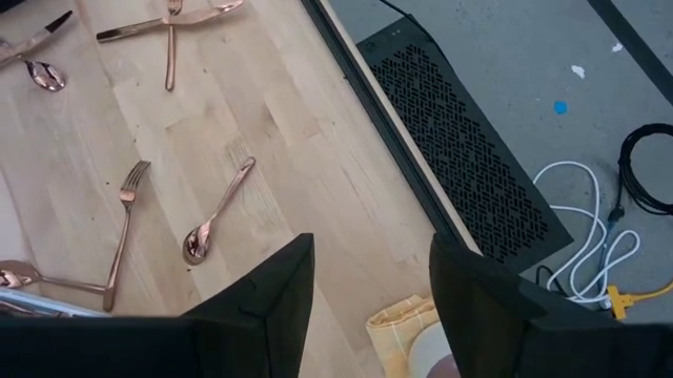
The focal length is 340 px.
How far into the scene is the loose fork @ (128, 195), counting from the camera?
I'd say 45.5 centimeters.
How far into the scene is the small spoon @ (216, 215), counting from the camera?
I'd say 44.7 centimeters.
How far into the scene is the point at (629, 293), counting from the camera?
I'd say 115.9 centimeters.
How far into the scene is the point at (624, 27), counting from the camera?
I'd say 133.5 centimeters.
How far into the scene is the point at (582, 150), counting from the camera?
I'd say 126.0 centimeters.
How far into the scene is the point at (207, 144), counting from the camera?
I'd say 46.5 centimeters.
